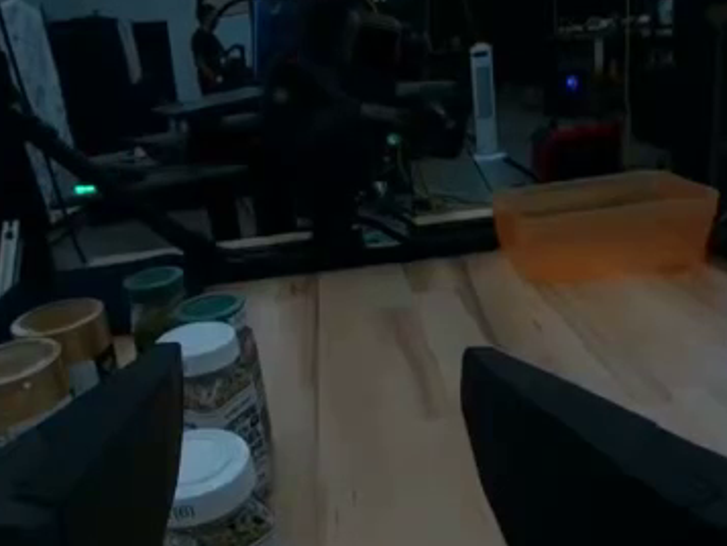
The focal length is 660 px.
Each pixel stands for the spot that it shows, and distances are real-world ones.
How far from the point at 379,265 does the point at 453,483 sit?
1.298 ft

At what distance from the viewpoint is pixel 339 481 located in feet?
1.317

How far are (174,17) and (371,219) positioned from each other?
4084 mm

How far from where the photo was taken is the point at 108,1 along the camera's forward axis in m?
4.184

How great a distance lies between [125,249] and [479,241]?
531 mm

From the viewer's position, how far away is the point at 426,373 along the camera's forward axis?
518mm

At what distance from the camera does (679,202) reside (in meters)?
0.638

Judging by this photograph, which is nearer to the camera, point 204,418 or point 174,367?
point 174,367

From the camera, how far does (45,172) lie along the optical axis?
74.8 cm

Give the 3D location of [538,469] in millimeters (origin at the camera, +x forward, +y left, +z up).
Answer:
(86, -21, -24)

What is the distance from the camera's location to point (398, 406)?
0.476 m

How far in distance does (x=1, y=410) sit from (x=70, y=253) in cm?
64.0

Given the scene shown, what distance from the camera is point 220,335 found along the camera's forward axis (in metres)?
0.357

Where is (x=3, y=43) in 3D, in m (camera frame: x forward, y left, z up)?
(0.682, 0.400, 0.256)

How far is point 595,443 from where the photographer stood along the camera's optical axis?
7.6cm

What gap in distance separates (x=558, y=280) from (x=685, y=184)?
16.2 cm

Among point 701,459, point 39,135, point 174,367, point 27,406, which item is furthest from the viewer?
point 39,135

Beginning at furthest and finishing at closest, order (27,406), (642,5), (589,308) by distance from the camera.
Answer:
(642,5), (589,308), (27,406)

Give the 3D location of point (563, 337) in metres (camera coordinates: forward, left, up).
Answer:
(0.557, -0.157, -0.051)

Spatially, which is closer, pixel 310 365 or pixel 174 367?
pixel 174 367

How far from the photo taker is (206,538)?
0.233 meters

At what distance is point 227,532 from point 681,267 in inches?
21.83
